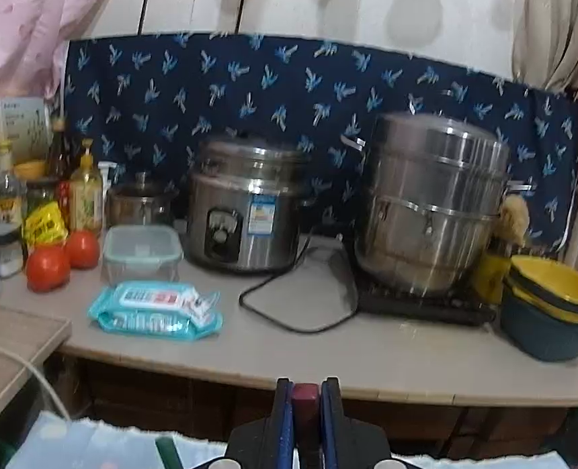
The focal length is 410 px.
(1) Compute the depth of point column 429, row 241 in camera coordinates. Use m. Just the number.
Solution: 0.693
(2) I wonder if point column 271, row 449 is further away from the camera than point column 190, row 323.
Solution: No
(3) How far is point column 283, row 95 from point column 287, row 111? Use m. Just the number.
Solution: 0.042
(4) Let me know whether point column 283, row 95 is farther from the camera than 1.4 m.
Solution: No
